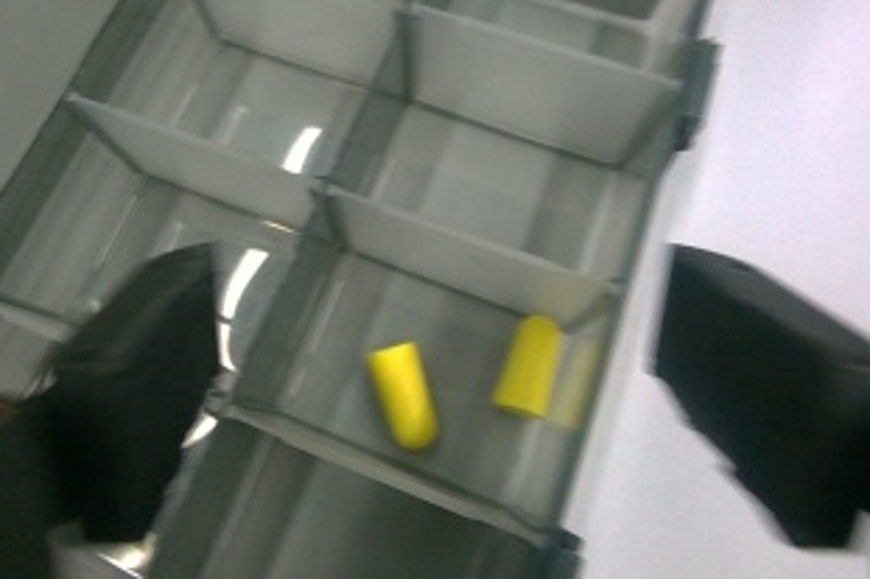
Tell me the width of the small yellow foam cylinder located at x=395, y=365 in the real world. (in centimetres)
1.1 centimetres
How long is the small yellow foam cylinder located at x=395, y=365 from one end to the other in centimetres?
2.5 centimetres
What's the range from the camera to the small yellow foam cylinder located at x=395, y=365?
a. 14.4 centimetres
b. 29.9 centimetres
a
